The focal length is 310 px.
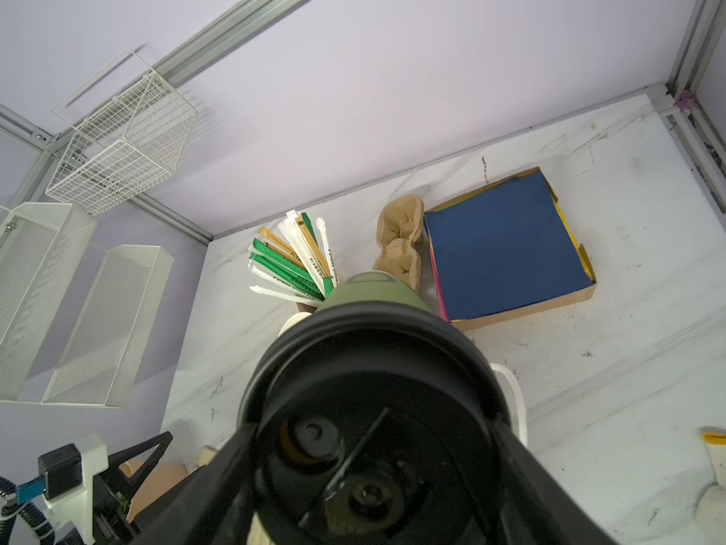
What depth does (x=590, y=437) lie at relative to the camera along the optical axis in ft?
1.276

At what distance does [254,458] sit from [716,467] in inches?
19.91

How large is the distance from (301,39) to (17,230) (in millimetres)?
652

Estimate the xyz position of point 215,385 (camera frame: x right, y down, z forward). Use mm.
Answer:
(-347, 246, 730)

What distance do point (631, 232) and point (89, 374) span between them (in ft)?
3.370

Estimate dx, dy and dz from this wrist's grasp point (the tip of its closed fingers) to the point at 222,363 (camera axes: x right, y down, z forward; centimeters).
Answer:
(-34.1, 15.5, 65.2)

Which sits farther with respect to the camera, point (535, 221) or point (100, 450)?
point (535, 221)

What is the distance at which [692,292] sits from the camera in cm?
39.2

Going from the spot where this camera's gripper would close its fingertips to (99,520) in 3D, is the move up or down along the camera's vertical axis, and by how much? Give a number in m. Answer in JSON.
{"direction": "down", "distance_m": 0.195}

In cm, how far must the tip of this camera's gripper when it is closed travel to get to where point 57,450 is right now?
40.4

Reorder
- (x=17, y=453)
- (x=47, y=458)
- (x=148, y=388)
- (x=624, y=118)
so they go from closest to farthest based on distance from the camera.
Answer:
(x=47, y=458), (x=624, y=118), (x=17, y=453), (x=148, y=388)

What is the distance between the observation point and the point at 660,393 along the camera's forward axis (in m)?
0.373

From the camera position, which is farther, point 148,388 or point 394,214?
point 148,388

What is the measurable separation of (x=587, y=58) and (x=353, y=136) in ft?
1.410

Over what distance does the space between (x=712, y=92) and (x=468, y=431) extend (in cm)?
73.6

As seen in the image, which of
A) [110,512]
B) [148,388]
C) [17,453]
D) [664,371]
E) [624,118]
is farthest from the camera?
[148,388]

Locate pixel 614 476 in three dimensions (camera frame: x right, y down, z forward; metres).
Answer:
(0.304, 0.229, 0.367)

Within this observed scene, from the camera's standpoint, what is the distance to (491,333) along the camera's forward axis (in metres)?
0.490

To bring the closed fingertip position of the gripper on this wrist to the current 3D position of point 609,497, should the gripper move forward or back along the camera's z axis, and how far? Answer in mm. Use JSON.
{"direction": "forward", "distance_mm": 266}

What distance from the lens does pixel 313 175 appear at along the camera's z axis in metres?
0.753

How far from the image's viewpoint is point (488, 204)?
1.697 feet

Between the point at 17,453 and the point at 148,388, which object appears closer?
the point at 17,453

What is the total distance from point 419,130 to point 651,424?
0.570 metres

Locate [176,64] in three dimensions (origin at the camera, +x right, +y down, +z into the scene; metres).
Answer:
(-0.314, -0.327, 0.513)

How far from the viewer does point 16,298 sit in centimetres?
59.0

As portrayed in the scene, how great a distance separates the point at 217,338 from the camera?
79.0 cm

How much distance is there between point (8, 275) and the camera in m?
0.591
